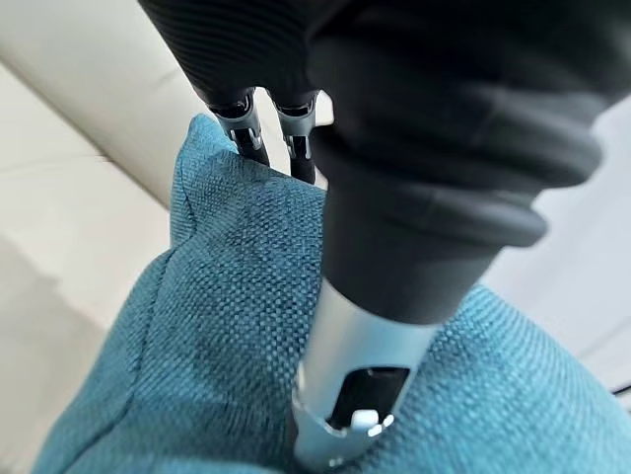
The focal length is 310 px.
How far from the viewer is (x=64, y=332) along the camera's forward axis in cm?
27.8

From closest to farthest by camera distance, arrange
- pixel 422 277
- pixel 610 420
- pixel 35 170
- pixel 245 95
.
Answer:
1. pixel 422 277
2. pixel 610 420
3. pixel 245 95
4. pixel 35 170

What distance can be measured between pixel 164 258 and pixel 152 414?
53 mm

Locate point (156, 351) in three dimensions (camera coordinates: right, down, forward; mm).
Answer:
(-48, 28, 90)

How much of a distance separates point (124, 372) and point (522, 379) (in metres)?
0.11

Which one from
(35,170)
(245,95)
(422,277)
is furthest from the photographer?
(35,170)

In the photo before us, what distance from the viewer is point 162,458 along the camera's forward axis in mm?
71

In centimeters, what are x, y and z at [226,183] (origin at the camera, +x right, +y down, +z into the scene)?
(-4.2, -3.1, 13.4)

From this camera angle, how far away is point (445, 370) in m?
0.09

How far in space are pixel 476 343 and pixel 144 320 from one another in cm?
10.1

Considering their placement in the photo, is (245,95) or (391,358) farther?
(245,95)

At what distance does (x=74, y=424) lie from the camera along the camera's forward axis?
82mm

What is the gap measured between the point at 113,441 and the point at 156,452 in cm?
1.2

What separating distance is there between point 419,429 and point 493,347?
0.03 m

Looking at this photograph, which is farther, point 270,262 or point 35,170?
point 35,170

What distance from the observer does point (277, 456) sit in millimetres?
74

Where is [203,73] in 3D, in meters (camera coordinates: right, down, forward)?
(-0.038, -0.058, 0.099)

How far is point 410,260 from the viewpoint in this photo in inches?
2.08

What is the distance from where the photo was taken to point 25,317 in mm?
257

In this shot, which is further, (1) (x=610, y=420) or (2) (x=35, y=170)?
(2) (x=35, y=170)

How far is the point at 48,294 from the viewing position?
28.6cm

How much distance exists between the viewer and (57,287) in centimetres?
29.6

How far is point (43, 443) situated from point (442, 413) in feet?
0.35
